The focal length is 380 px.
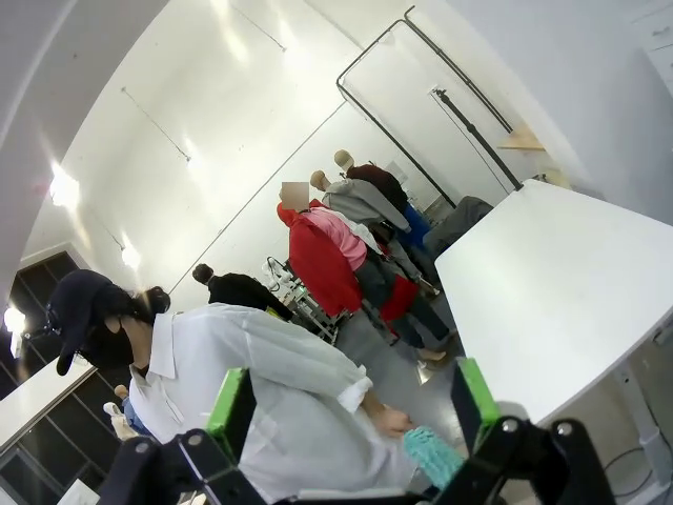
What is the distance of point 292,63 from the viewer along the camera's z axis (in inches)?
193.92

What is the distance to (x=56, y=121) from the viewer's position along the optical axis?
2.97 metres

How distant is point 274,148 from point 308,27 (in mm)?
1878

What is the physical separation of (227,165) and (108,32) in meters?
3.01

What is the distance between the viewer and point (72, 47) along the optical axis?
2242mm

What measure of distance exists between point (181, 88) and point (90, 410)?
6.22 metres

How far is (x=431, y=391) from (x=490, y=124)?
253.6 centimetres

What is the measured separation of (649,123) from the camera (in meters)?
0.99

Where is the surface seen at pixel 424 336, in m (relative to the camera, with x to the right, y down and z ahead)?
(0.649, 0.567, 2.765)

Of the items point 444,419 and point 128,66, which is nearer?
point 444,419

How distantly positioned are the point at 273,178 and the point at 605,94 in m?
4.80

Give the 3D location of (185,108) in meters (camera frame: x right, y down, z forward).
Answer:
(-2.293, -2.283, 5.098)

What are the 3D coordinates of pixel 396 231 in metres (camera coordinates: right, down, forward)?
(0.534, -0.258, 3.397)

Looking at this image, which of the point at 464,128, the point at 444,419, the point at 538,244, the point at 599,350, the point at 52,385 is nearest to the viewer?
the point at 599,350

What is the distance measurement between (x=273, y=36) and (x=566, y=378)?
5601mm

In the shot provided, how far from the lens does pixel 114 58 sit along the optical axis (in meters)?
2.90

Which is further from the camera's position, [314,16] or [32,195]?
[314,16]

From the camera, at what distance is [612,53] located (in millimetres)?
945

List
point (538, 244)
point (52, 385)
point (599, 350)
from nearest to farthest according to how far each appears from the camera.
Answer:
point (599, 350), point (538, 244), point (52, 385)

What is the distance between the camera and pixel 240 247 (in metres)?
5.70

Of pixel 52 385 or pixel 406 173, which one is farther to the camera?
pixel 52 385

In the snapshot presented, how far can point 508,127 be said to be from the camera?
333.5cm

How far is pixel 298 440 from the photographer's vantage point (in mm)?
750
